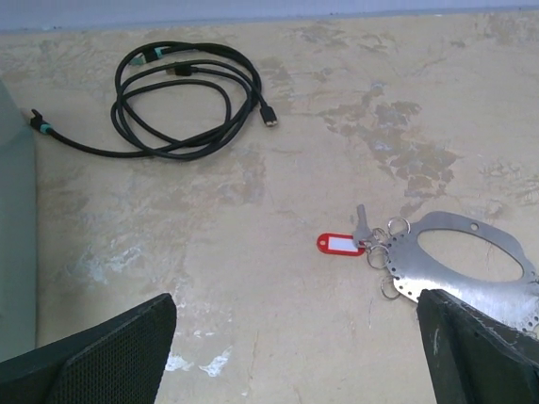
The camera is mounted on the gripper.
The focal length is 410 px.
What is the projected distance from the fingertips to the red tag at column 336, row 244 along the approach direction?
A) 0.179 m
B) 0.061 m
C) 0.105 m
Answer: A)
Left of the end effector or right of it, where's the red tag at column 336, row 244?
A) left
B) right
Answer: B)
